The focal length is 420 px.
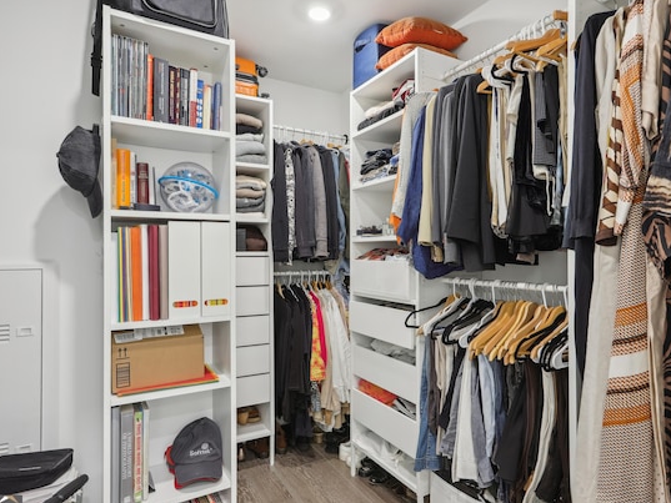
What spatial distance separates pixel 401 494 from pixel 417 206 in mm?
1509

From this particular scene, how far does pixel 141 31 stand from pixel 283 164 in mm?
1142

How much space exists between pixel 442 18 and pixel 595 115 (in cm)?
164

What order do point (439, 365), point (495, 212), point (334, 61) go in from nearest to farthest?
point (495, 212) < point (439, 365) < point (334, 61)

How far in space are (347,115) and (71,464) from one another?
2.86 meters

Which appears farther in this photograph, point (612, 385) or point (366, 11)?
point (366, 11)

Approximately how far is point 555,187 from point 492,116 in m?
0.40

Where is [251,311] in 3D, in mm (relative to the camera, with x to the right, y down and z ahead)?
(-490, 353, 2474)

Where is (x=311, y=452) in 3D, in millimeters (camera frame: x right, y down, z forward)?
(-150, 1287, 2675)

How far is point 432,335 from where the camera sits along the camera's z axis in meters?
1.82

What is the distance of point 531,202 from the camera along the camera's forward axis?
1379 millimetres

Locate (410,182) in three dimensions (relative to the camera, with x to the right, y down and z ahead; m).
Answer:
(0.32, -0.29, 1.79)

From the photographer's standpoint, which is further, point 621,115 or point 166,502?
point 166,502

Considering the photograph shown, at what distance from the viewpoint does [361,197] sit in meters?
2.41

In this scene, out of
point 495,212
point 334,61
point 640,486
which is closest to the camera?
point 640,486

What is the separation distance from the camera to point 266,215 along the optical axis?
2529 mm

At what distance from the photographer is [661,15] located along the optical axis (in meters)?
0.92

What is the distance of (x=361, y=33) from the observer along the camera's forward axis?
2.51 meters

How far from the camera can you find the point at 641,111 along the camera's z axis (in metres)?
0.90

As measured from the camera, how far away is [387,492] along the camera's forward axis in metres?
2.19

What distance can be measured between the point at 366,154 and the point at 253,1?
99 centimetres

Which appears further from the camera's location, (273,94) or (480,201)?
(273,94)

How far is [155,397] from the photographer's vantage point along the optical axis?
153 cm
